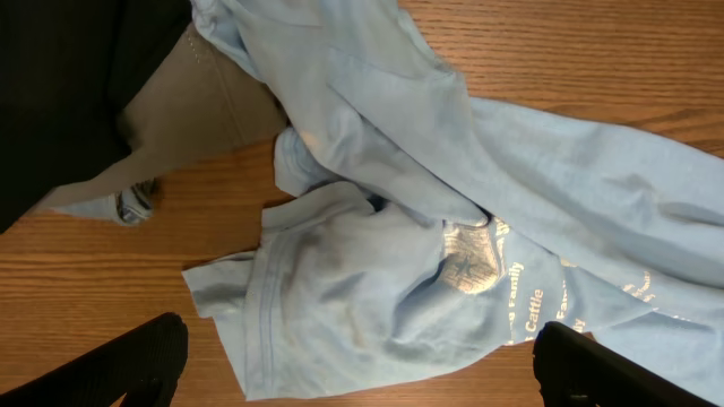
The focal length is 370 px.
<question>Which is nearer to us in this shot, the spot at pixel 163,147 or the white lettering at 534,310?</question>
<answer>The spot at pixel 163,147</answer>
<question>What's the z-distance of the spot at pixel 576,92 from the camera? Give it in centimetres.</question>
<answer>27.2 cm</answer>
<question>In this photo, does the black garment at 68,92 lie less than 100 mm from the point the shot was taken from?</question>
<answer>No</answer>
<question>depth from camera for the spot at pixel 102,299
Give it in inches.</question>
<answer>11.6 in</answer>
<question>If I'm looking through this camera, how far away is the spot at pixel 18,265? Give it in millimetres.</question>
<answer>282 mm</answer>
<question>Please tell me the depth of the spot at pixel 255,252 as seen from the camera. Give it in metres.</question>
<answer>0.291 m</answer>
